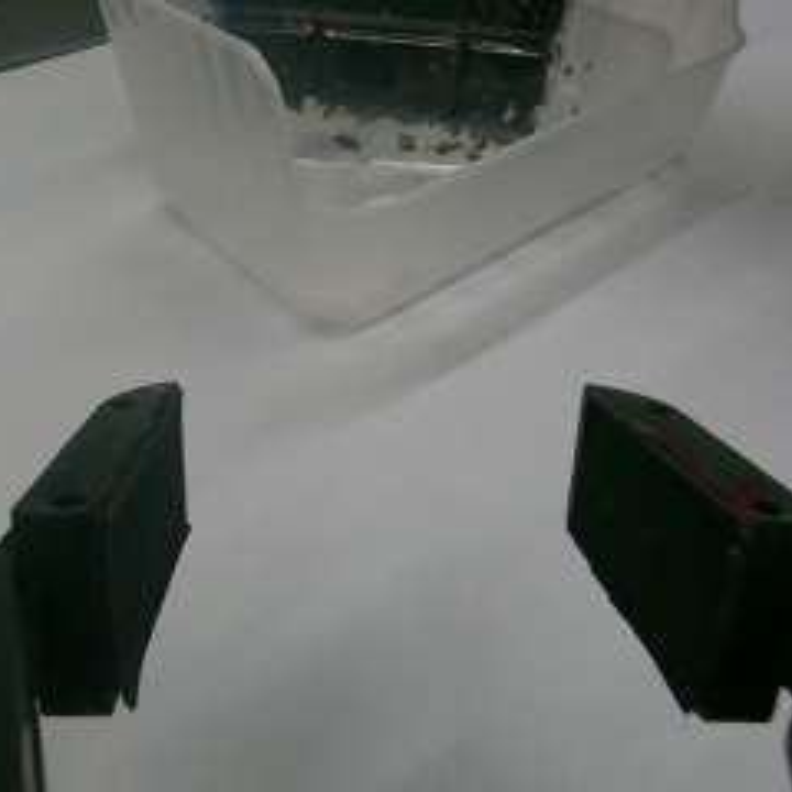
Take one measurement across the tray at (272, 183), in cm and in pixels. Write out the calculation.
Real size ≈ 22.4 cm
Opposite edges: (150, 163), (668, 163)
Size in the image = 668 - 150 = 518 px
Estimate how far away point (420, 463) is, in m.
0.208
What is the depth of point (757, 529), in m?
0.067
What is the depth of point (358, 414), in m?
0.222
